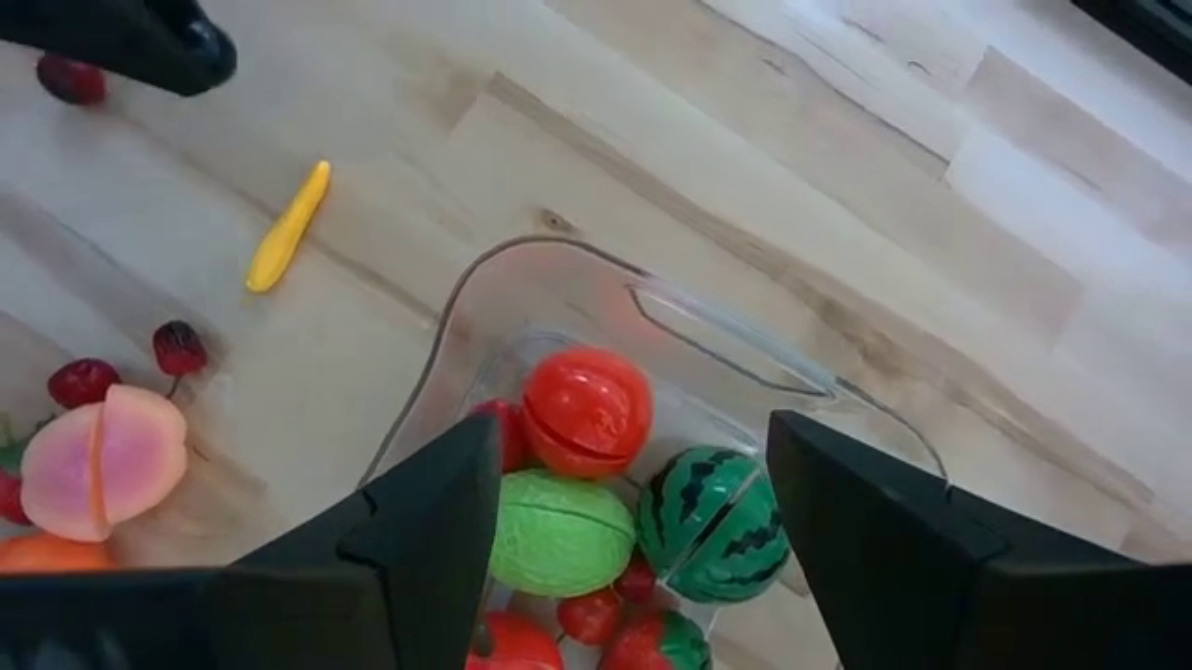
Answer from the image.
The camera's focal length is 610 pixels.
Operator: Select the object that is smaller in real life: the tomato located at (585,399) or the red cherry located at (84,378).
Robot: red cherry
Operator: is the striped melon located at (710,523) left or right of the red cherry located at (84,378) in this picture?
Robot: right
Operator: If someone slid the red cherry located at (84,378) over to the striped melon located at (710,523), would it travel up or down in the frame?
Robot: down
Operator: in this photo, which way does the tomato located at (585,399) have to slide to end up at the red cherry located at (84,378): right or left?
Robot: left
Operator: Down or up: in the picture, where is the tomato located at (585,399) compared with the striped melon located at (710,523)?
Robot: up
